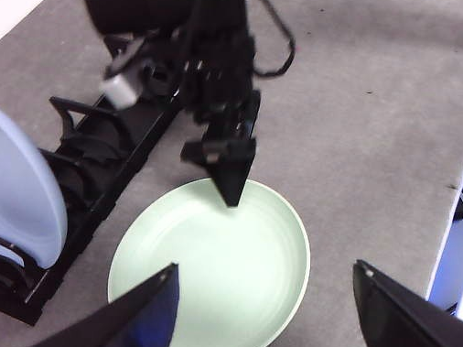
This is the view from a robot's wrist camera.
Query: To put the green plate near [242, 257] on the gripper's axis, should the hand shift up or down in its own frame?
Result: down
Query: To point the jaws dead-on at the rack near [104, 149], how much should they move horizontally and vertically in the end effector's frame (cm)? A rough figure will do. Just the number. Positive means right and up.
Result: [-20, -6]
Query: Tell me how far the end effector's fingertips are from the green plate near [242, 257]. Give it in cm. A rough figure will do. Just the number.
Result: 29
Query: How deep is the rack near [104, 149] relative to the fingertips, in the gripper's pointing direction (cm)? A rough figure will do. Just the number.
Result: 38
